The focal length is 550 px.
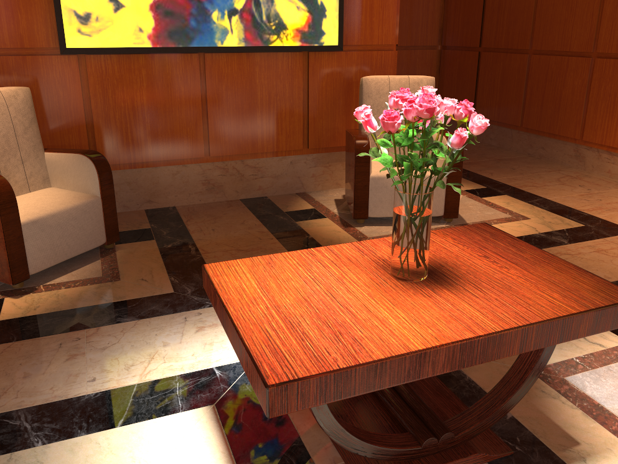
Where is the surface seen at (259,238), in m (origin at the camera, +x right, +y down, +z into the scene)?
(-0.32, 0.04, 3.57)

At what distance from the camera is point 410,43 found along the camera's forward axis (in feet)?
22.4

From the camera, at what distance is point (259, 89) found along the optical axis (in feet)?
13.5

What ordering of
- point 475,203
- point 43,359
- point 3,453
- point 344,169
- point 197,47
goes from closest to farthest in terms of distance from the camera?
1. point 3,453
2. point 43,359
3. point 197,47
4. point 475,203
5. point 344,169

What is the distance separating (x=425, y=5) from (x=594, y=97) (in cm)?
262

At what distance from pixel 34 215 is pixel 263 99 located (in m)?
1.91

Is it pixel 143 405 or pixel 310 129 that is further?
pixel 310 129

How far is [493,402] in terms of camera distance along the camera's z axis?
5.89 ft

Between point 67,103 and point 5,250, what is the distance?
1.33 metres

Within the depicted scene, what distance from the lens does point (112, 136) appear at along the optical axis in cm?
384

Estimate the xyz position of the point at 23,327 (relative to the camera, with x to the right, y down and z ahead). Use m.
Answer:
(-1.29, 0.43, 2.51)

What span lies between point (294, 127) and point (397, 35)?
3.76 ft

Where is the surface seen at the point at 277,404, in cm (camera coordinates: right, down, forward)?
(-7, 39, 125)

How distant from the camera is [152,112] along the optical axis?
12.7 feet

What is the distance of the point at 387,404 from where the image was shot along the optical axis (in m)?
1.87

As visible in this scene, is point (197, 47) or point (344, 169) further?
point (344, 169)

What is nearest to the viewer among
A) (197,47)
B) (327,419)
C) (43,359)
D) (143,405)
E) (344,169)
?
(327,419)

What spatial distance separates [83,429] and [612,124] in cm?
485

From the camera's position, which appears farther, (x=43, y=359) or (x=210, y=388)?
(x=43, y=359)

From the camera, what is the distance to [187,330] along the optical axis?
8.19 feet

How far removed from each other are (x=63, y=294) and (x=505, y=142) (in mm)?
5067

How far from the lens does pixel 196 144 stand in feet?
13.4

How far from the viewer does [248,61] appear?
4014mm
